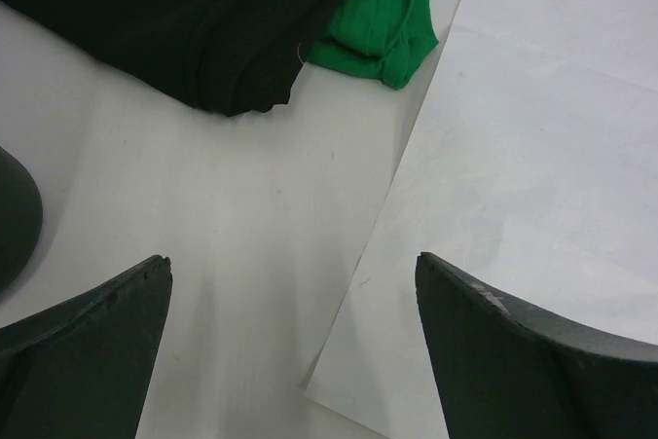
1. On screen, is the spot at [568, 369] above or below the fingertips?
below
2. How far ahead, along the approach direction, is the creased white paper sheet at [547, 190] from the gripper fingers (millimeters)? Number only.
71
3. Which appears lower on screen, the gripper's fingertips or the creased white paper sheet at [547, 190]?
the gripper's fingertips
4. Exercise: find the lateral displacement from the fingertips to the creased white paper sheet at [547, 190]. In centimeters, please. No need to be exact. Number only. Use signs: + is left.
-14
